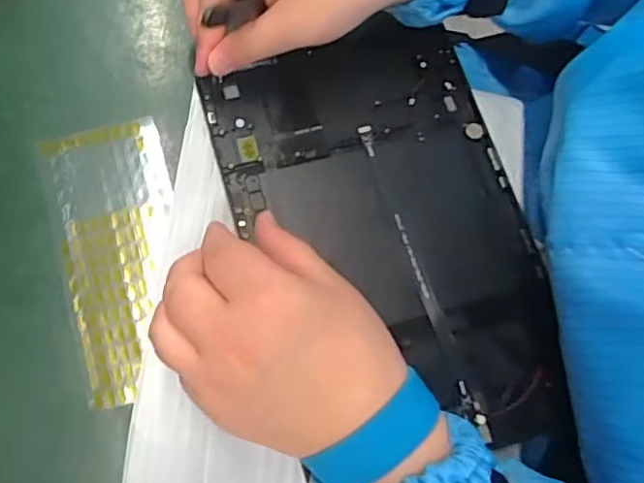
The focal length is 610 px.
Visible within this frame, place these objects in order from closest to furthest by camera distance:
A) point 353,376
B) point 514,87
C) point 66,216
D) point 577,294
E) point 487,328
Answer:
point 353,376
point 577,294
point 66,216
point 487,328
point 514,87

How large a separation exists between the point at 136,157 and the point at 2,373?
135mm

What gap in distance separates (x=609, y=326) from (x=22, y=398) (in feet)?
0.895

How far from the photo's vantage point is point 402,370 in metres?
0.266

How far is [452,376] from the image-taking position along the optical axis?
34.1 centimetres

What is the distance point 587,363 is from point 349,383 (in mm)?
108

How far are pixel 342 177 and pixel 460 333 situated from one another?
103 mm

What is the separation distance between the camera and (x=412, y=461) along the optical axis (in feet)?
0.826

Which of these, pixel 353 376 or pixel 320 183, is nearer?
pixel 353 376

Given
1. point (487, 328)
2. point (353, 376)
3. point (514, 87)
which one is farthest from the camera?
point (514, 87)

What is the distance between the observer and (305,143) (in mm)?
353

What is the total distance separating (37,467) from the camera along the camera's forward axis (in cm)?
29.7

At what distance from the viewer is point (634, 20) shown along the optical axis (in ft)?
1.069

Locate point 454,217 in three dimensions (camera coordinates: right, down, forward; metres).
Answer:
(0.072, -0.014, 0.361)

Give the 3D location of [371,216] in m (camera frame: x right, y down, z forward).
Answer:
(0.026, -0.015, 0.352)

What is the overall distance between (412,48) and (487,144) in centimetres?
7.2

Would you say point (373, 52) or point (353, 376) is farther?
point (373, 52)

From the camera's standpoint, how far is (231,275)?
0.249 m

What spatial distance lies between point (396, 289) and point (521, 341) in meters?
0.071

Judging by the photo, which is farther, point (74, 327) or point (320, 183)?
point (320, 183)

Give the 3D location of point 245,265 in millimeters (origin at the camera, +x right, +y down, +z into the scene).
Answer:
(-32, 9, 251)

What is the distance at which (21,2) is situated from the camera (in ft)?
1.118

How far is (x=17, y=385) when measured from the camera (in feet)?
0.993
